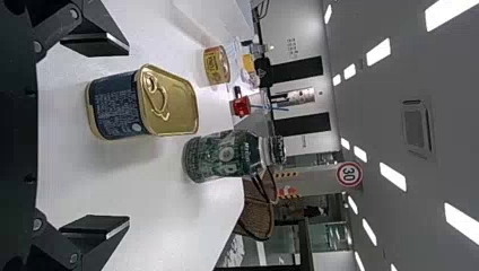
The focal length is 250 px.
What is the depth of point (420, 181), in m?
3.712
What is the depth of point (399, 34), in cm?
374.4
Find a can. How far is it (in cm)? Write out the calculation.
Pixel: (140, 99)
Edges: (139, 69), (144, 135)
Apparent span = √((144 − 139)² + (135 − 69)²) = 66 px
Real span ≈ 4.8 cm
Distance from the camera = focal length × real span / apparent span = 250 × 4.8 / 66 = 18.2 cm
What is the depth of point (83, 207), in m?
0.173
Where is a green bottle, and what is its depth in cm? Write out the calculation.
Pixel: (228, 154)
Edges: (183, 161), (284, 146)
Apparent span = √((284 − 183)² + (161 − 146)²) = 102 px
Real span ≈ 13.3 cm
Distance from the camera = focal length × real span / apparent span = 250 × 13.3 / 102 = 32.6 cm
